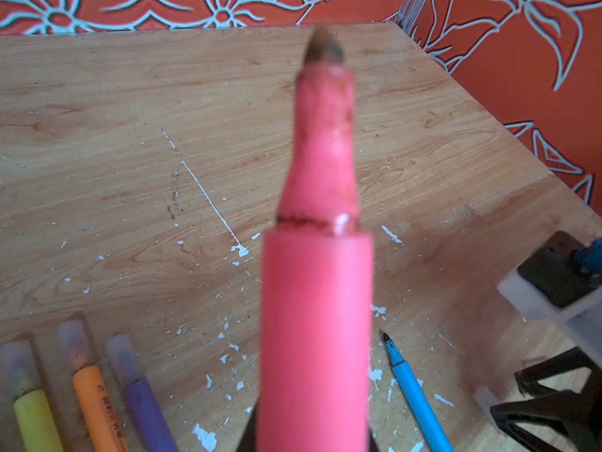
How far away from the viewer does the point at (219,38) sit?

18.1 in, roughly.

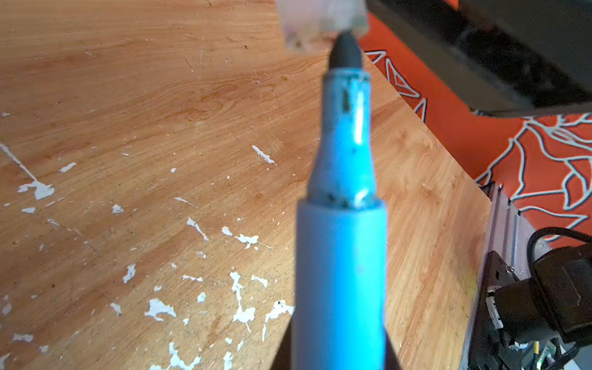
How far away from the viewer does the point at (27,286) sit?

7.9 in, roughly.

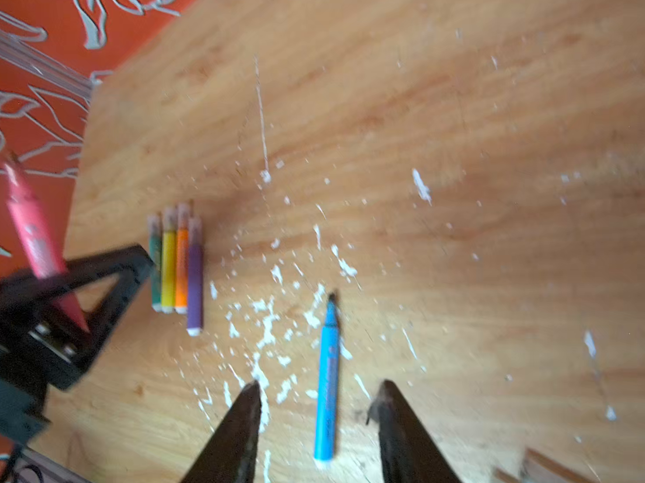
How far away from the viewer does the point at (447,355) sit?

8.3 in, roughly.

